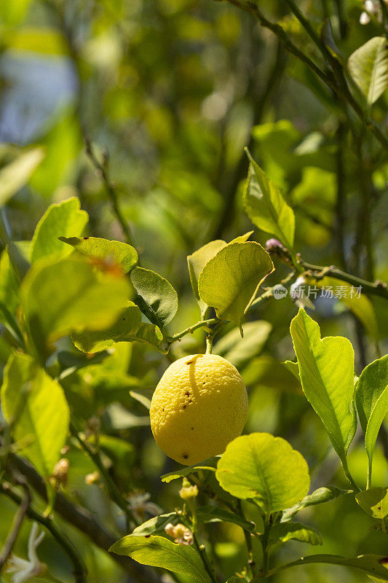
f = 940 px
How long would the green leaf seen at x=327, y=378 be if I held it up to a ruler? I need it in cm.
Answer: approximately 9.5 cm
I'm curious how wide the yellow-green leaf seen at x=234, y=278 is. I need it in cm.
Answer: approximately 4.7 cm
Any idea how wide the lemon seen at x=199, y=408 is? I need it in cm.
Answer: approximately 6.7 cm
